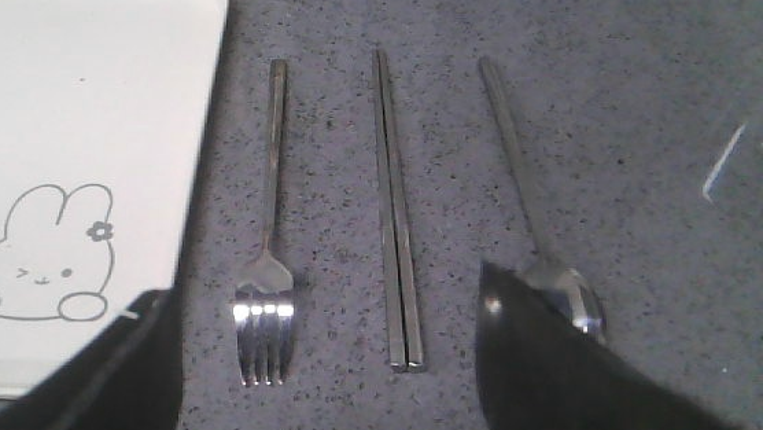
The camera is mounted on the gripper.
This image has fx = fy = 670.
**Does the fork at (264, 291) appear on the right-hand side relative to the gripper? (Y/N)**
N.

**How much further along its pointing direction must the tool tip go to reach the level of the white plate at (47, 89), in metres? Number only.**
0.262

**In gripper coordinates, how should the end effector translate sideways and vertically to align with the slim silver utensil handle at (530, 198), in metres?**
right: 0.094, down: 0.062

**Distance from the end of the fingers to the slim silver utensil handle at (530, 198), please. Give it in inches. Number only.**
8.8

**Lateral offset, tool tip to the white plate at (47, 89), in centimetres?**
left: 15.5

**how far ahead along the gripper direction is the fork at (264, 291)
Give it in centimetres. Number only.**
14.9

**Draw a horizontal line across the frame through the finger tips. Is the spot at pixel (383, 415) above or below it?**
Below.

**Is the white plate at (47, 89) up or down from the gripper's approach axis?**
down

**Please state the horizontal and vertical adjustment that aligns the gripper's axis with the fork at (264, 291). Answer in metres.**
left: 0.028, down: 0.087

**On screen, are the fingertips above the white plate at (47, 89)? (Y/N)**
N.

